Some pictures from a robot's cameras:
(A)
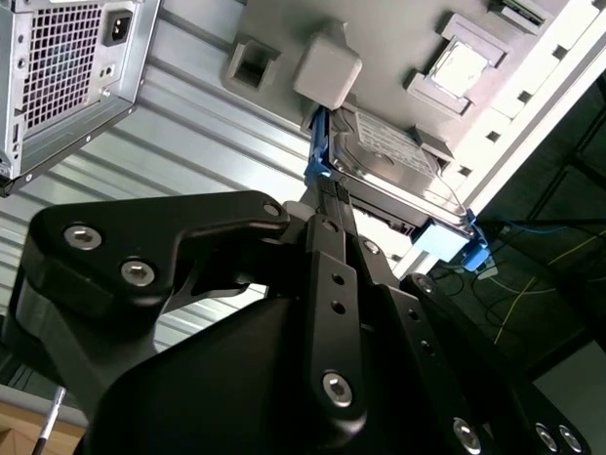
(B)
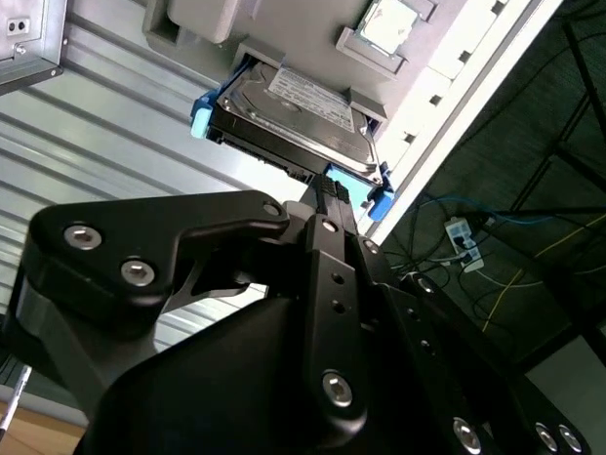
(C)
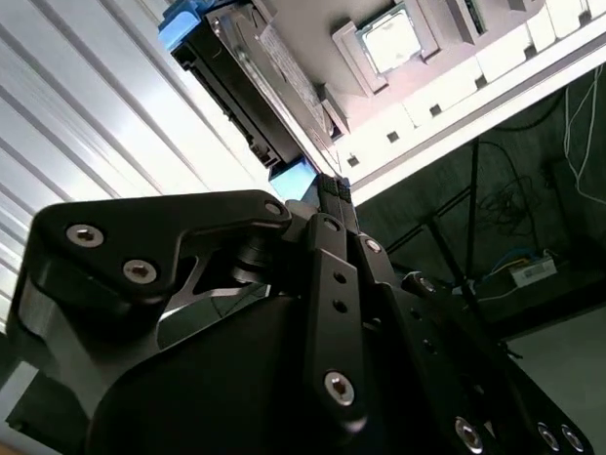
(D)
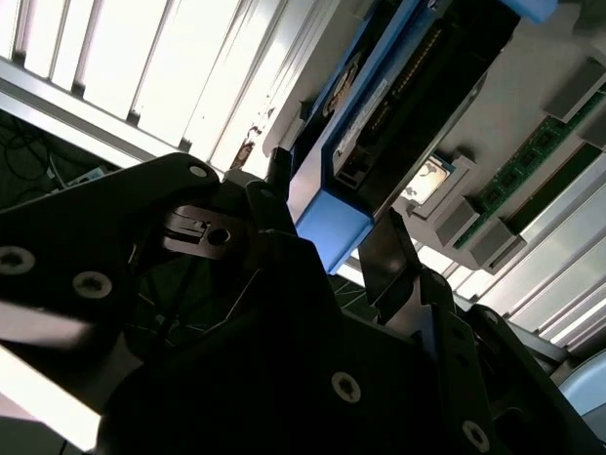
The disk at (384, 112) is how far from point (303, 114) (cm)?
13.7
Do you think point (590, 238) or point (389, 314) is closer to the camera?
point (389, 314)
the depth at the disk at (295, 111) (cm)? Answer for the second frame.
23.1
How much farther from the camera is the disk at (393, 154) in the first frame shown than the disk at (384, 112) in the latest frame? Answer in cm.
14.9
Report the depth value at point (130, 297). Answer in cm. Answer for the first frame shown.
6.7
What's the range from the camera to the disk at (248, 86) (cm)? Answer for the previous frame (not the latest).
15.8
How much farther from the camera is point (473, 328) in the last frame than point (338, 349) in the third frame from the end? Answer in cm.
4.0
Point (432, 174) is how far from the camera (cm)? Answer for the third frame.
125.6
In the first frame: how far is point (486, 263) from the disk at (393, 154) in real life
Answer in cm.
130.6
